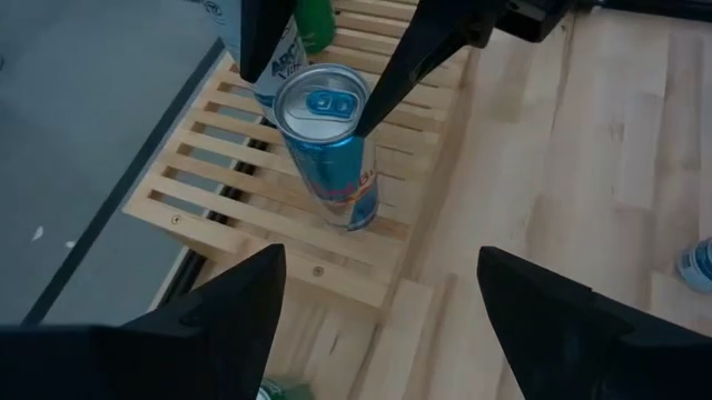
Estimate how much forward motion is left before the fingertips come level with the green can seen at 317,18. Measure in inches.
11

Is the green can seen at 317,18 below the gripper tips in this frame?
no

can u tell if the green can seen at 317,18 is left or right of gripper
left

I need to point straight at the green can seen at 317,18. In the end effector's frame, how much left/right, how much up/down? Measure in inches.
left: 2, up: 4

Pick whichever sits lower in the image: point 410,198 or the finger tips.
the finger tips

